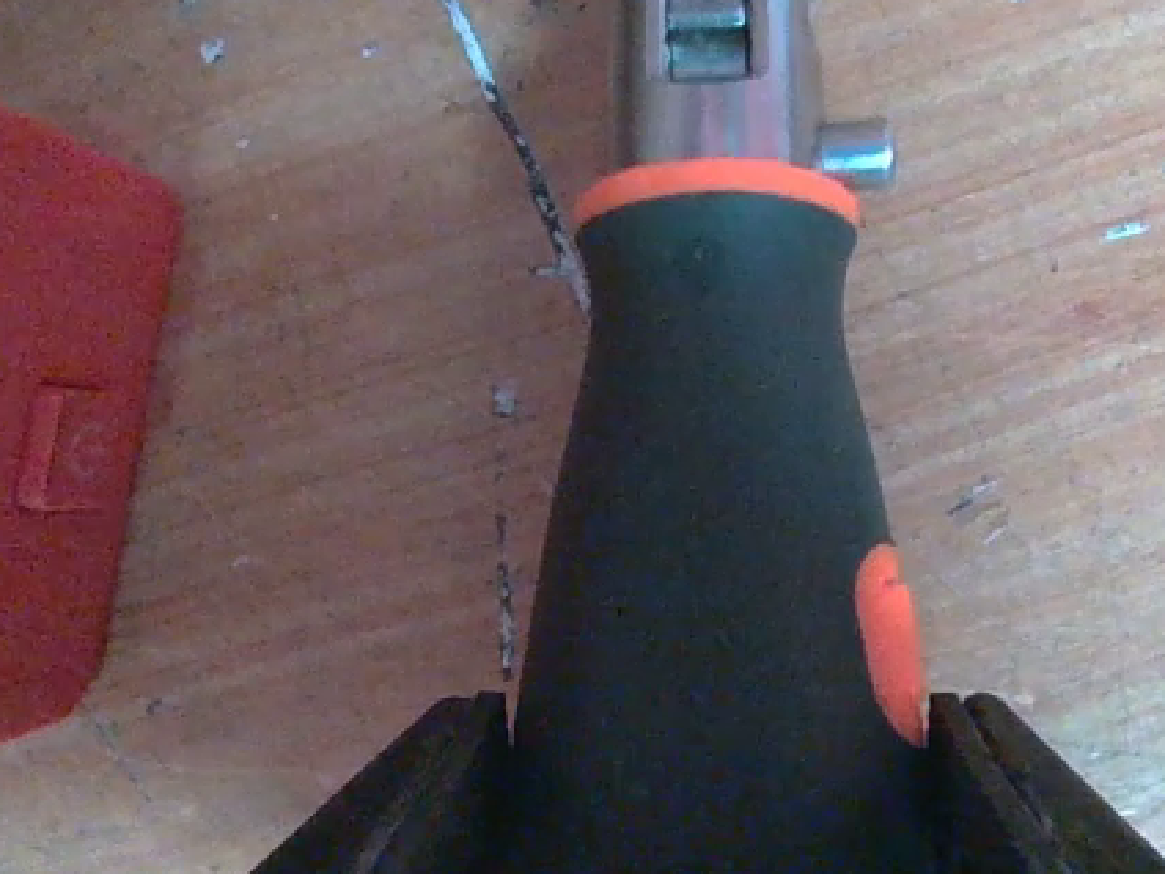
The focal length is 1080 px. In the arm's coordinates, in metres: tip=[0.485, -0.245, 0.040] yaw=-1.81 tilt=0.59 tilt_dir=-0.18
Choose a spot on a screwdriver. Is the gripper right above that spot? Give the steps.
Screwdriver: at (704, 410)
Going straight down, the gripper lands at: (716, 744)
Offset right in the image ≈ 0.000 m
Offset up in the image ≈ 0.029 m
Image right, in the arm's axes = (cos(yaw), sin(yaw)) = (cos(-1.81), sin(-1.81)) = (-0.237, -0.972)
Image up, in the arm's axes = (-sin(yaw), cos(yaw)) = (0.972, -0.237)
Move = offset right × image right + offset up × image up = 0.000 × (-0.237, -0.972) + 0.029 × (0.972, -0.237) = (0.028, -0.007) m
Goal = tip + move = (0.485, -0.245) + (0.028, -0.007) = (0.513, -0.252) m
Distance to move = √(0.028² + (-0.007)²) = 0.029 m
Lined up (within 0.02 m)? 0.029 ≥ 0.02, so no
